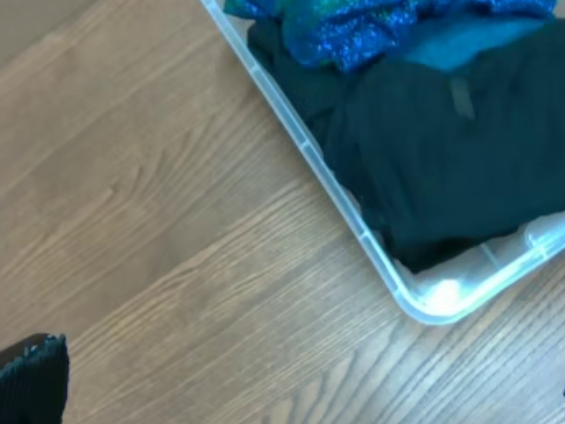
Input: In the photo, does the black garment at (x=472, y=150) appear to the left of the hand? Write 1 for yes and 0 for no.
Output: 0
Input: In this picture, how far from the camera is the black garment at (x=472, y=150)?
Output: 34.9 centimeters
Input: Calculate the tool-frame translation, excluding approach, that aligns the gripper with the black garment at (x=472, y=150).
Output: right by 9.8 centimeters, down by 6.6 centimeters
